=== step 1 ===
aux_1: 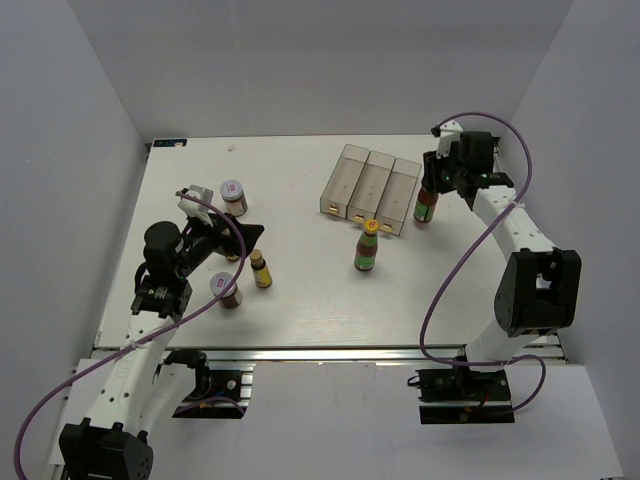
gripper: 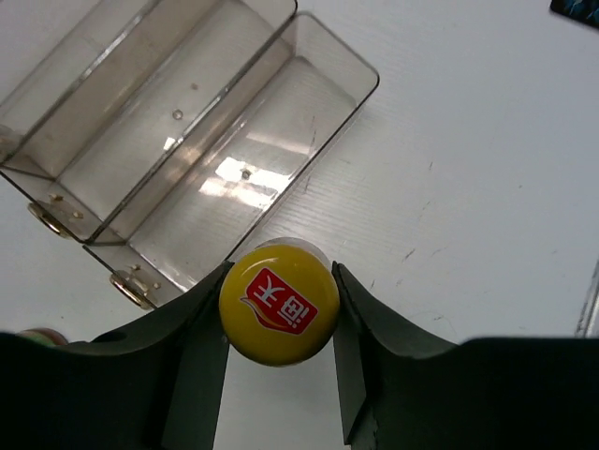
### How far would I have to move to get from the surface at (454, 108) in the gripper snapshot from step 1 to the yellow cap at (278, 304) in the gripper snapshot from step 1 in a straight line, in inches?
Roughly 11.7 in

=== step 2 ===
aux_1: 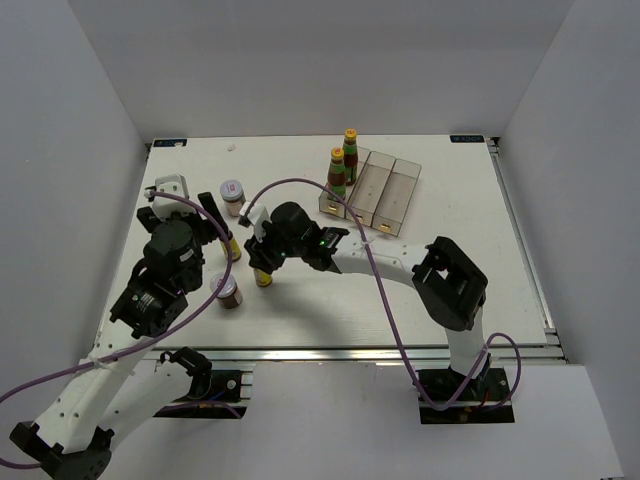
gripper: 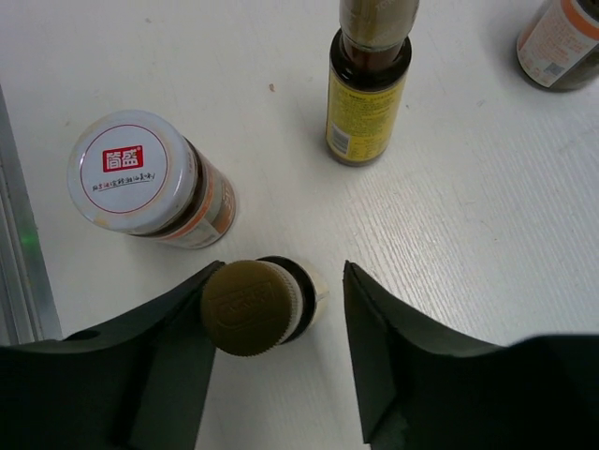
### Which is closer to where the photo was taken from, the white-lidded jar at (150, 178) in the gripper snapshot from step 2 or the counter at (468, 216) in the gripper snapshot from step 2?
The white-lidded jar

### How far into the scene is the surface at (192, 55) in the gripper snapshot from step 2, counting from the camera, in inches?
Roughly 11.3 in

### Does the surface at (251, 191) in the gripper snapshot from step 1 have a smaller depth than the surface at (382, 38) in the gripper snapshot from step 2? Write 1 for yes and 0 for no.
0

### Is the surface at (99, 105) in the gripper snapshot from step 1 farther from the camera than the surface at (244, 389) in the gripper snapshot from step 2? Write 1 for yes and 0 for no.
1

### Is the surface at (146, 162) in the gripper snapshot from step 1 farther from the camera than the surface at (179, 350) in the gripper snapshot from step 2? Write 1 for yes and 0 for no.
1

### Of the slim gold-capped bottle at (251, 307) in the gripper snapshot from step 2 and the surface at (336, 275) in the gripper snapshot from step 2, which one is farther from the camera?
The surface at (336, 275) in the gripper snapshot from step 2

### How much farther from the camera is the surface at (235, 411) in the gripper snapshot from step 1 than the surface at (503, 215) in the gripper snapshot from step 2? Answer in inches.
2.3 in

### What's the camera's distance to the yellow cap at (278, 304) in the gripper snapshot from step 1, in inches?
Roughly 3.9 in

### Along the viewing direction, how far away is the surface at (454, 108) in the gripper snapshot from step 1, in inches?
Roughly 12.8 in

